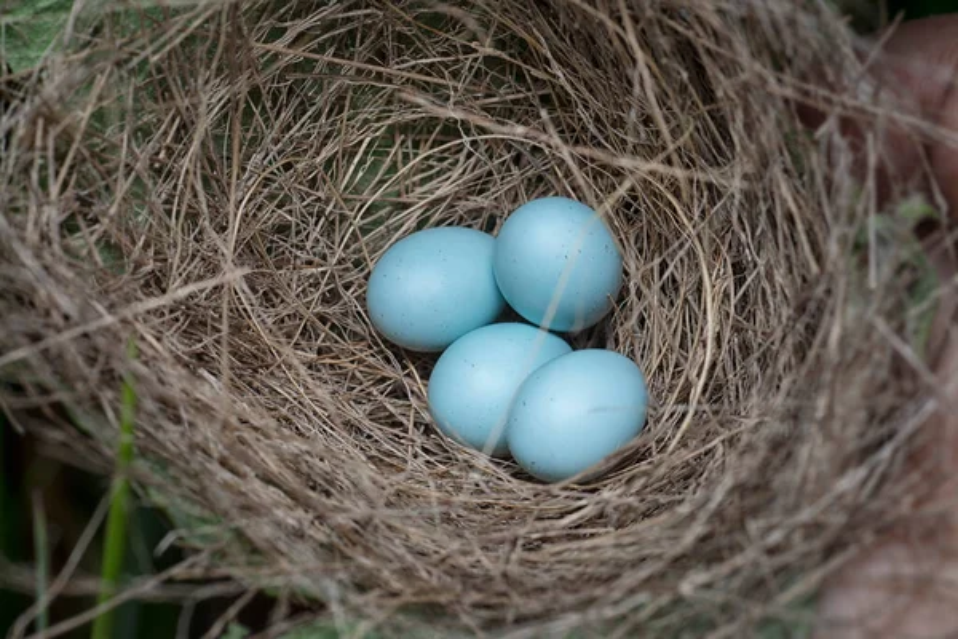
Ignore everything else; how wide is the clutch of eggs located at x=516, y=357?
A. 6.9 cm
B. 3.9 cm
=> B.
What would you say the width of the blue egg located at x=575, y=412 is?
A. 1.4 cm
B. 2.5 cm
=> A.
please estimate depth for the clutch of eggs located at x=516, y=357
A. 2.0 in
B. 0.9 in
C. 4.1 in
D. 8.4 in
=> D.
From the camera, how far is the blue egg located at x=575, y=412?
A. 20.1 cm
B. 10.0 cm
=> A.
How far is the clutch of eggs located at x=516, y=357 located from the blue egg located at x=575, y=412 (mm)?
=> 16 mm
